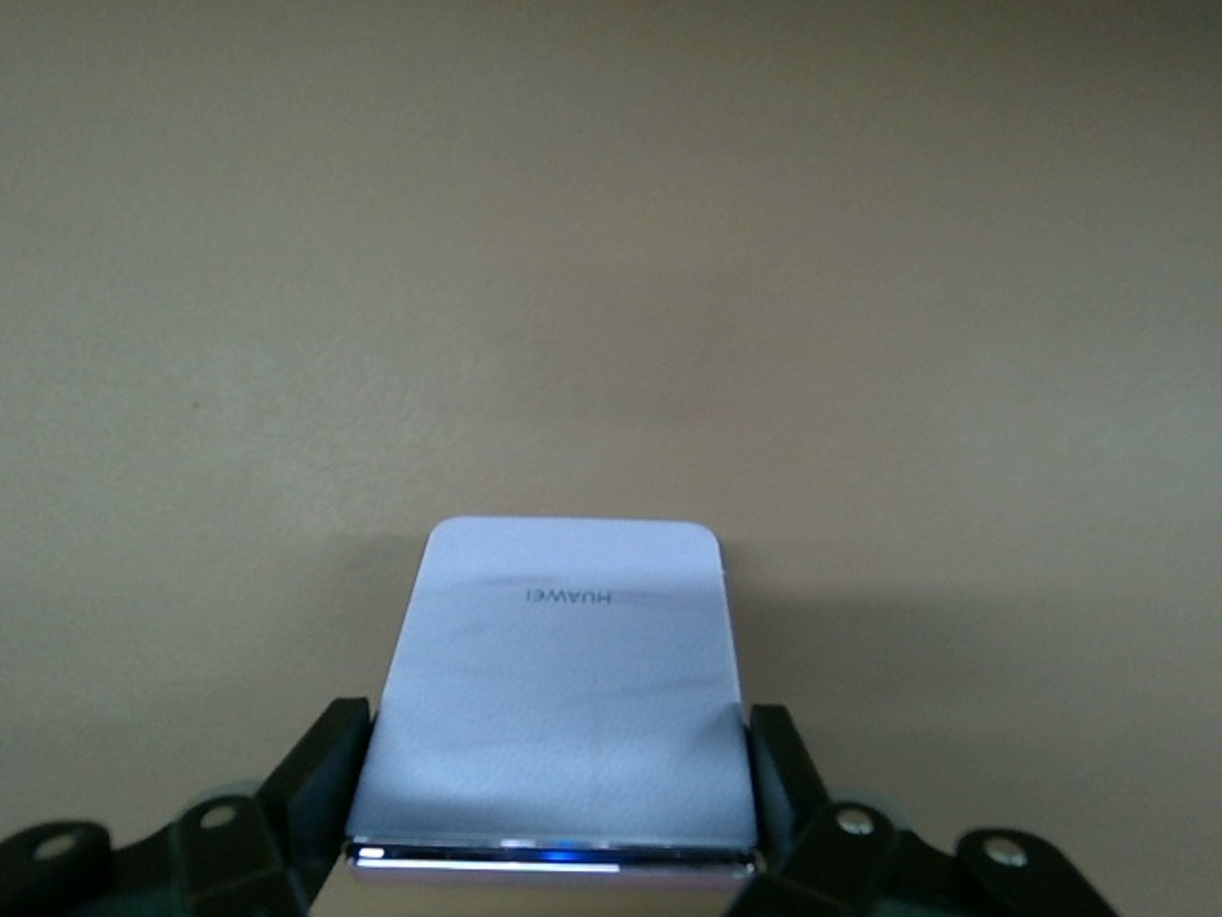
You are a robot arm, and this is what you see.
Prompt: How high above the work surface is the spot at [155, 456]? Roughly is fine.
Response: About 0.00 m.

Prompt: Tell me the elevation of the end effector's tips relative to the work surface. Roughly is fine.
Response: About 0.07 m.

